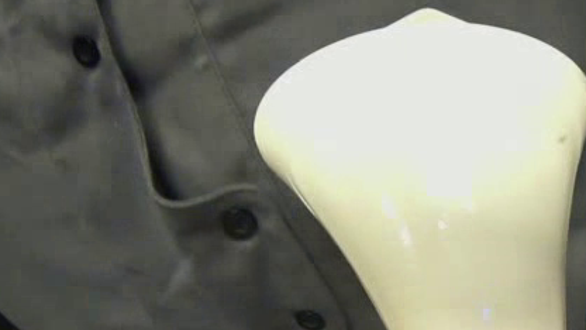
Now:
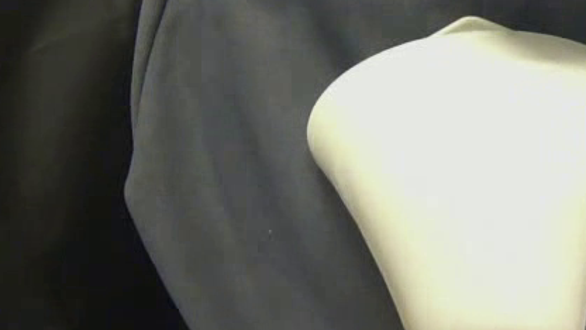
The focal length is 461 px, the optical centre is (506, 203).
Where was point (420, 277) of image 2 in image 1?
moved
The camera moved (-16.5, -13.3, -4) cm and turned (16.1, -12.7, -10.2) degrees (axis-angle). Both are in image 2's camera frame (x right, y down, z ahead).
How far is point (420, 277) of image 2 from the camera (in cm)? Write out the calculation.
In image 1: it moved, so can't triangulate
Depth ≈ 11.5 cm
